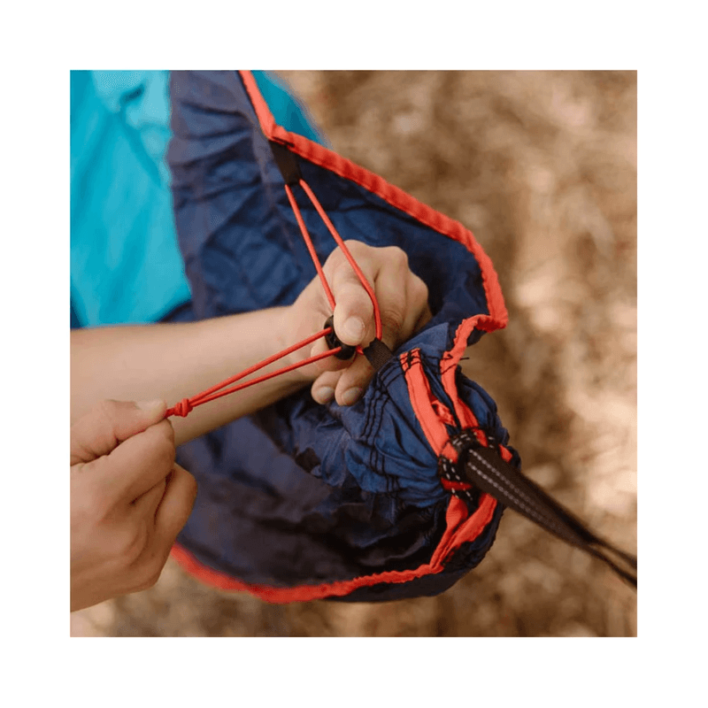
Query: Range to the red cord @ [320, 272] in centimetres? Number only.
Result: 48.5
